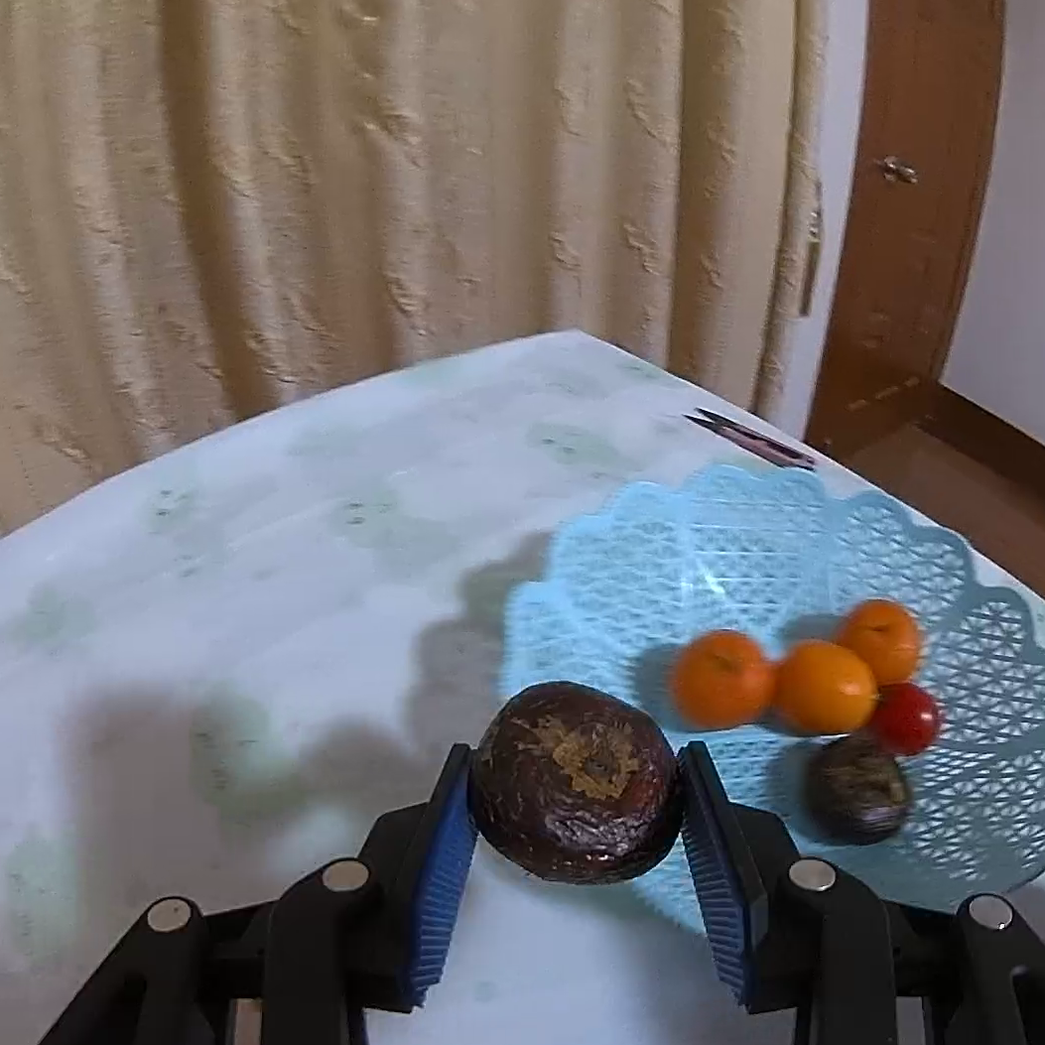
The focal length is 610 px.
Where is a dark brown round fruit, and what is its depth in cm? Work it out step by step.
Location: (575, 782)
Endpoints: (470, 783), (677, 783)
Span in pixels = 677 − 470 = 207 px
Actual span ≈ 3.7 cm
Depth = focal length × actual span ÷ span in pixels = 610 × 3.7 ÷ 207 = 10.9 cm
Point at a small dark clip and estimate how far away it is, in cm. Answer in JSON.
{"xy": [748, 437], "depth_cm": 39.7}
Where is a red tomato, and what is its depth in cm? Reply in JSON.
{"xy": [906, 718], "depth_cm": 20.8}
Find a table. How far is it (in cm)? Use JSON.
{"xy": [237, 663], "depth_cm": 25.2}
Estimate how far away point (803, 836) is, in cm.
19.5
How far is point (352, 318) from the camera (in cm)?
59.7
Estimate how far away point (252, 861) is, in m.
0.186
